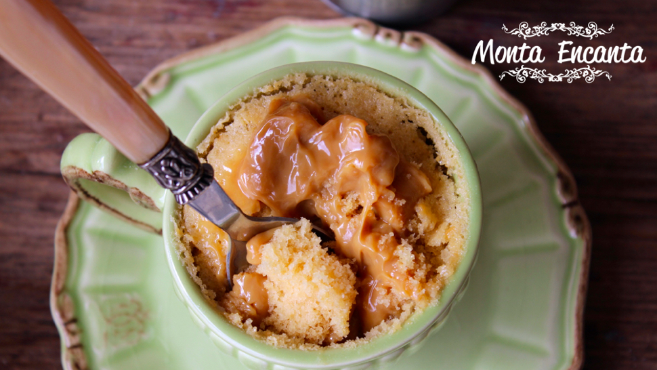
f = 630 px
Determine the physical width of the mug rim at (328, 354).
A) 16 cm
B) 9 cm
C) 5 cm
B
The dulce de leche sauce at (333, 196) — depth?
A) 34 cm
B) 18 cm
B
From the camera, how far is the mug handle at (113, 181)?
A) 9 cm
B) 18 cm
B
